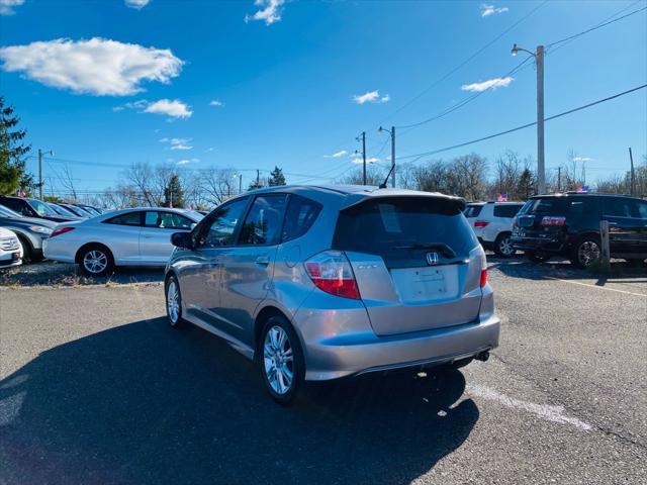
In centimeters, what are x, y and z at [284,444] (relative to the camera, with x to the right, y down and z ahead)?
(-25, 129, 300)

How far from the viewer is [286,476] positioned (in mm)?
2643

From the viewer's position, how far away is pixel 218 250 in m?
4.55

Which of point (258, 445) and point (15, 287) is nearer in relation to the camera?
point (258, 445)

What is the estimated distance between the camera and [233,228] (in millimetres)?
4496

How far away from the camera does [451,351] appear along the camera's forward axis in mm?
3311

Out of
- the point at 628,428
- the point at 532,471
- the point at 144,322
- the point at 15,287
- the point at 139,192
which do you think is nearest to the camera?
the point at 532,471

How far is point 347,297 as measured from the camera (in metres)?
3.07

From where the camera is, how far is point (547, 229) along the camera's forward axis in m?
11.0

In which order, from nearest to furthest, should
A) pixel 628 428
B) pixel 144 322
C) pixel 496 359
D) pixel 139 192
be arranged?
1. pixel 628 428
2. pixel 496 359
3. pixel 144 322
4. pixel 139 192

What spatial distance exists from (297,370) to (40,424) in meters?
1.84

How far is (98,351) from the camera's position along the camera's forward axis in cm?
493

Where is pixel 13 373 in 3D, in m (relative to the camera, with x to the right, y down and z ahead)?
(-2.83, 1.19, 4.28)

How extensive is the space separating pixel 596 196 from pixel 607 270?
6.22 feet

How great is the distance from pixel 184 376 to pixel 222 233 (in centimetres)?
140

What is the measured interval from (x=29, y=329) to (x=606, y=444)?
614 centimetres

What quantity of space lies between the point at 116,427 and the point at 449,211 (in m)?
2.89

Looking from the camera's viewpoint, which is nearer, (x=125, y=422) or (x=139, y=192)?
(x=125, y=422)

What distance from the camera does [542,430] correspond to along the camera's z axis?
316 cm

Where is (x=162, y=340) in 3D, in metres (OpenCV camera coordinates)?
(-1.83, 1.11, 5.33)

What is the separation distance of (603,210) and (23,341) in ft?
38.3

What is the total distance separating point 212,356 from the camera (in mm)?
4758

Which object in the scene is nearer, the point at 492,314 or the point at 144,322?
the point at 492,314
